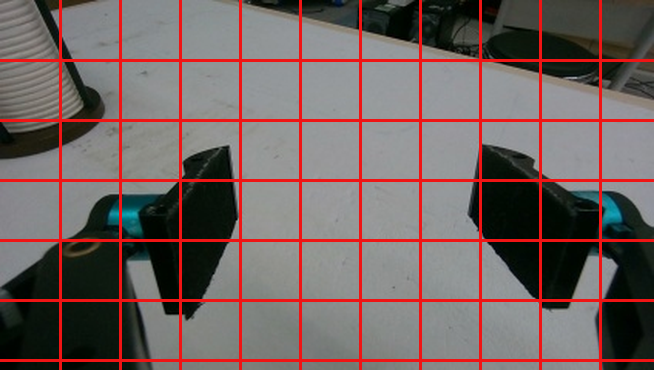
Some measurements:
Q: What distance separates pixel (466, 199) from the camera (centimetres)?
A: 23.8 cm
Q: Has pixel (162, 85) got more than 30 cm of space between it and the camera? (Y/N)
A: Y
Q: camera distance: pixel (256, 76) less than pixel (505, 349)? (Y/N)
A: N
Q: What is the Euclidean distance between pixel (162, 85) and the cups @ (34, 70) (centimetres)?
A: 11.4 cm
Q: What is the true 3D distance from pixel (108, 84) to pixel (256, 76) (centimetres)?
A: 15.7 cm
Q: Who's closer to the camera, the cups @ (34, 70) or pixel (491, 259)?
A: Pixel (491, 259)
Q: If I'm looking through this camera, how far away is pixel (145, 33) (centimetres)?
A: 47.0 cm
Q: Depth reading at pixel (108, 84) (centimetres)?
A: 35.7 cm
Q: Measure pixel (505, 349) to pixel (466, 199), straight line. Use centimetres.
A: 10.3 cm
